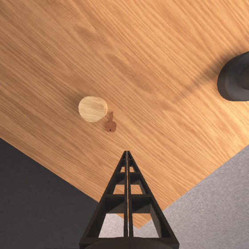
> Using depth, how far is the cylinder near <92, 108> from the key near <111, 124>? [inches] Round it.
2
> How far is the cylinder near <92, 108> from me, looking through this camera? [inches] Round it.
7
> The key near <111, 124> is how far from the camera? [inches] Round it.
9
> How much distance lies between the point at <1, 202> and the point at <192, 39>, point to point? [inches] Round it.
29
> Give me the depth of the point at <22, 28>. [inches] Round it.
7
